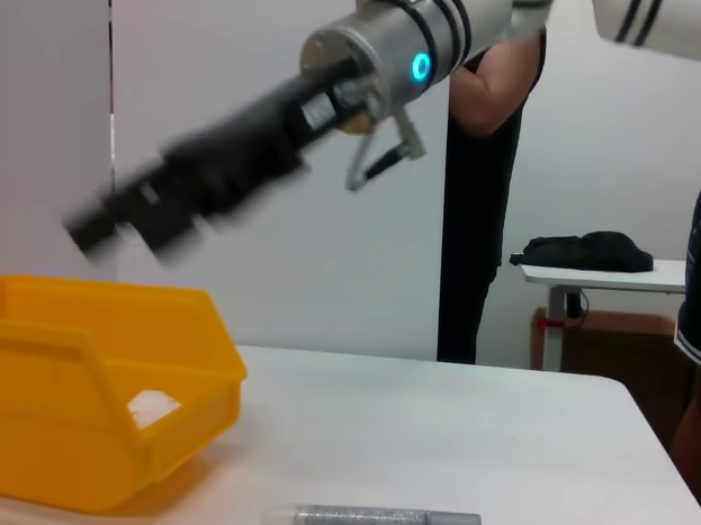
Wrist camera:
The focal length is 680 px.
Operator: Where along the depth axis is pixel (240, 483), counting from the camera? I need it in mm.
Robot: Approximately 467 millimetres.
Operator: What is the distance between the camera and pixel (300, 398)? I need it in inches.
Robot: Maybe 25.3 inches.
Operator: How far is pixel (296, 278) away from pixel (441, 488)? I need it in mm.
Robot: About 398 millimetres.
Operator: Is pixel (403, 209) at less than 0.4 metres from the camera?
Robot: no
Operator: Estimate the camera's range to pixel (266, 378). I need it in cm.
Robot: I'd say 70.3 centimetres.
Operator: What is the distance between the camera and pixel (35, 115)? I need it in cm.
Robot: Around 68.7 centimetres.
